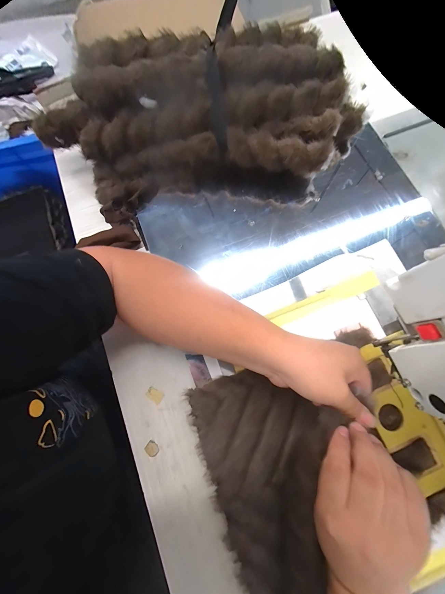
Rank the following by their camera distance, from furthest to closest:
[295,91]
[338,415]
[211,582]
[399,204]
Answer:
[399,204] > [295,91] > [211,582] > [338,415]

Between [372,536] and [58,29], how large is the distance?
1.023 m

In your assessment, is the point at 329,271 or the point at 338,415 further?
the point at 329,271

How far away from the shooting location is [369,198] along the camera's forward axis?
1.242 ft

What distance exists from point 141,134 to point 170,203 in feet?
0.327

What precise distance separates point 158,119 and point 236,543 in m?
0.572

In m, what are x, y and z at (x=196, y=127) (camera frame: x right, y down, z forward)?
(-0.039, -0.250, 0.334)

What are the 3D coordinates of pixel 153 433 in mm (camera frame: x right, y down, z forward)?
(-99, 197, 308)

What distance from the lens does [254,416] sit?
27.9cm

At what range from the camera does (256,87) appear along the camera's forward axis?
1.075 feet

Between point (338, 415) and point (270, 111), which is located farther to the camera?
point (270, 111)

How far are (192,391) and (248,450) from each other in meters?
0.101

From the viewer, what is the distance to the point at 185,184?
1.248ft

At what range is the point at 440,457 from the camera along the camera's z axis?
10.51 inches

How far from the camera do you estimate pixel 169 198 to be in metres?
0.382

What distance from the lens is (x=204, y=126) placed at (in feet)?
1.094

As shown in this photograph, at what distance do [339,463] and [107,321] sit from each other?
0.291 metres

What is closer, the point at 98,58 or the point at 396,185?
the point at 98,58

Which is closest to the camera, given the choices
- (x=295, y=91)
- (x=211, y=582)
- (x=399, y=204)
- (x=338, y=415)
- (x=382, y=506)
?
(x=382, y=506)

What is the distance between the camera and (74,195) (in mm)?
418

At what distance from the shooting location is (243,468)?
0.872ft

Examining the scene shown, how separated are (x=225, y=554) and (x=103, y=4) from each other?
3.298 ft

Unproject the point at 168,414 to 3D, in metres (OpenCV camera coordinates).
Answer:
(-0.079, 0.173, 0.316)
